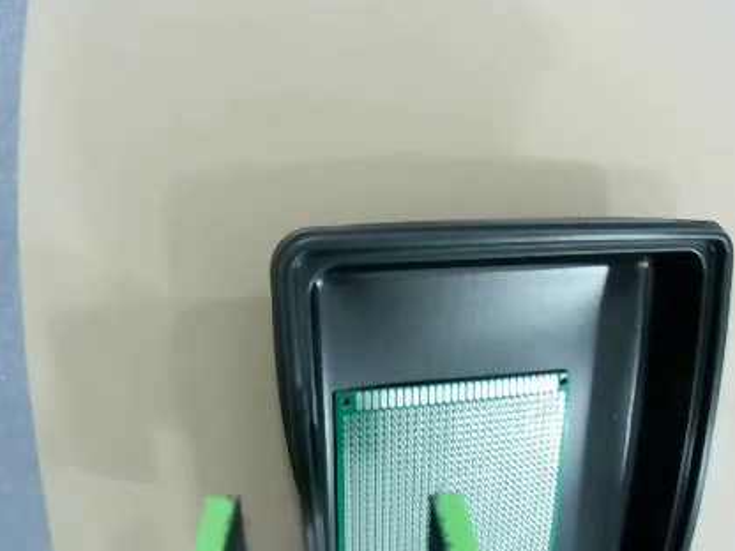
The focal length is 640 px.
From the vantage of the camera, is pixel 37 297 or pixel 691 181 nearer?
pixel 37 297

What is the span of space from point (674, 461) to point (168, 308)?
0.167 meters

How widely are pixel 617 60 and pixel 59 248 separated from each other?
182 millimetres

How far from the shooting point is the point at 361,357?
0.593ft

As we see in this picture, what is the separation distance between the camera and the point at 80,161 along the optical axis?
0.513 feet

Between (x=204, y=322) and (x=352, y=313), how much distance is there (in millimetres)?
41

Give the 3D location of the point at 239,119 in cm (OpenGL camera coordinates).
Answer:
(-3.4, 4.3, -16.6)

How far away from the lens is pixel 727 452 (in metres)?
0.233

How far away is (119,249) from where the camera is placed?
0.532 ft

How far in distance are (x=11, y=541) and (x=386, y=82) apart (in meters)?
1.167

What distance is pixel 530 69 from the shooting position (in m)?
0.187

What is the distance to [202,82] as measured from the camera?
6.39 inches

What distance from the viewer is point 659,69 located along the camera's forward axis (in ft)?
0.657

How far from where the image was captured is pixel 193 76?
16.1 cm

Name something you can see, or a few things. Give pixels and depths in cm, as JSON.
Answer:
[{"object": "table", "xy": [303, 76], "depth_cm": 16.9}, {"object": "board", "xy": [454, 449], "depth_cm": 19.3}, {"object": "ESD tray", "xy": [294, 431], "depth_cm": 14.8}]

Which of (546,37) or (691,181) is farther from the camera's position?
(691,181)

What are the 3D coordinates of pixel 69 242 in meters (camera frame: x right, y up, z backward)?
(-0.080, 0.010, -0.158)

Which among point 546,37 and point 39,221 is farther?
point 546,37
